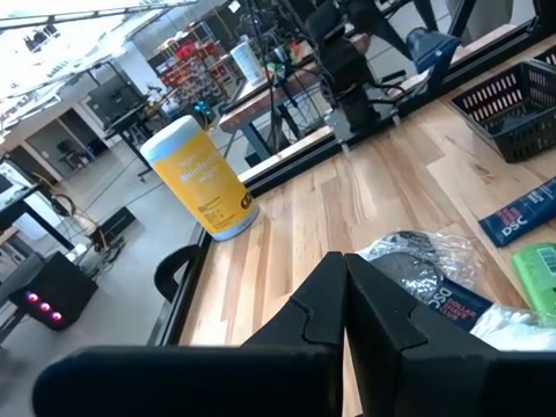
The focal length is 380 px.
Question: how far is the spot at pixel [117, 283] from the spot at pixel [122, 283] in real life
Answer in cm.
Answer: 10 cm.

Question: Looking at this photo, what's the depth of the spot at pixel [30, 153] (cm)?
Answer: 496 cm.

Question: Please report the distance between the lens and the spot at pixel [469, 243]. Answer in cm.
Answer: 37 cm.

Question: So how far away from us is the spot at pixel [198, 294] in this picture (cm)?
Answer: 61 cm.

